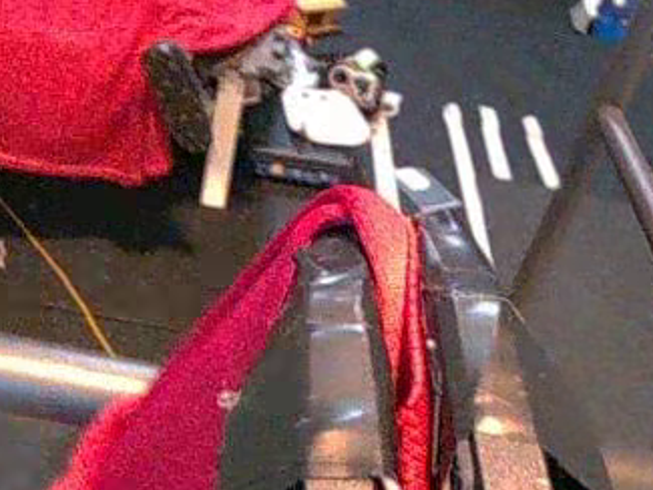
Q1. What distance separates the red cloth at pixel (87, 17) from the camera? (in cm) Reply in plain English.
A1. Measured from the camera, the red cloth at pixel (87, 17) is 116.7 cm away.

Q2. For point (404, 191) and point (282, 422), which is farther from the camera? Reply in plain English.
A2. Of point (404, 191) and point (282, 422), the camera is farther from point (404, 191).

Q3. What distance separates the red cloth at pixel (87, 17) from point (27, 161)? (in cm) Reply in plain English.
A3. From the red cloth at pixel (87, 17) to point (27, 161) it is 23.7 cm.

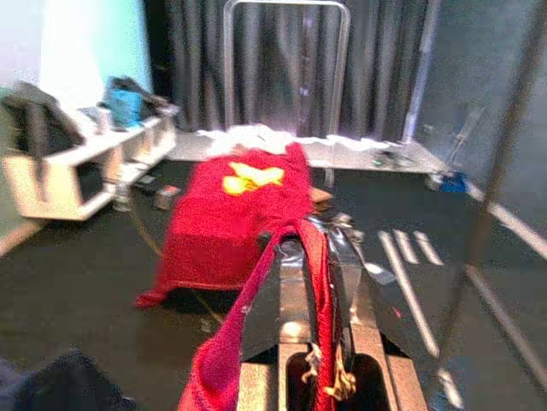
Q4. What distance separates point (394, 357) from the camera? (in cm) Reply in plain English.
A4. Measured from the camera, point (394, 357) is 6.2 cm away.

Q5. For point (93, 367) and point (249, 365), which is farther from the camera? Reply in plain English.
A5. Of point (93, 367) and point (249, 365), the camera is farther from point (93, 367).

Q6. What distance separates point (335, 396) from point (320, 340)? (in cm) Reply in plain English.
A6. From point (335, 396) to point (320, 340) it is 1.1 cm.

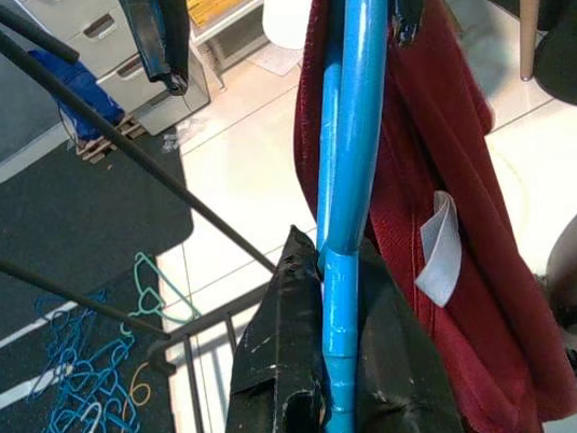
Q7. What distance separates point (99, 387) from the camera? (in cm) Reply in plain English.
A7. Measured from the camera, point (99, 387) is 109.4 cm away.

Q8. For point (530, 111) and point (188, 239), which is farther from the camera? Reply in plain English.
A8. Of point (530, 111) and point (188, 239), the camera is farther from point (188, 239).

Q9. What distance separates point (204, 114) from point (139, 432)? (in cm) Reply in plain English.
A9. From point (204, 114) to point (139, 432) it is 105.3 cm.

